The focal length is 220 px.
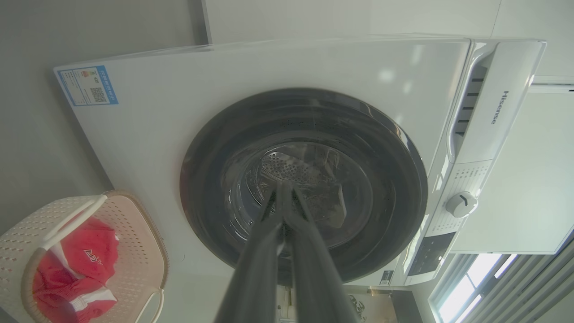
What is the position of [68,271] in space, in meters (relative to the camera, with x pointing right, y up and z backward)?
(-0.381, -0.173, -0.363)

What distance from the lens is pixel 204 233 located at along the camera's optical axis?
0.48m

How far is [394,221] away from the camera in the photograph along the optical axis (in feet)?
1.43

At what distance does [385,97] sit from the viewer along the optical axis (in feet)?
1.17

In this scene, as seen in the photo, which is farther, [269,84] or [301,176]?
[301,176]

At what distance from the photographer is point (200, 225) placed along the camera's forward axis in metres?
0.48

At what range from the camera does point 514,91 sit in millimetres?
336

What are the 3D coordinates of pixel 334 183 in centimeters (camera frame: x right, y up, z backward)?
(10.2, -2.3, -46.2)

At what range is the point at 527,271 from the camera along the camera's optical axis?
178.3cm

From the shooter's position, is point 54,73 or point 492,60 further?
point 54,73

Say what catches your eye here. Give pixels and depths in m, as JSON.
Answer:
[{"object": "basket", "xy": [139, 251], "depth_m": 0.523}]

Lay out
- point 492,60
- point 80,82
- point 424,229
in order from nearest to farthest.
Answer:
point 492,60 < point 80,82 < point 424,229

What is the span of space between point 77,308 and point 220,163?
330 mm

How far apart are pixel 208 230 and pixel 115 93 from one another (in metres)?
0.32

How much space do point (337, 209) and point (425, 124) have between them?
24.2 centimetres

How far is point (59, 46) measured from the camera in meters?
0.41

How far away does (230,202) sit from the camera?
0.47 metres

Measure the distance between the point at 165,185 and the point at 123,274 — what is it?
0.26 meters
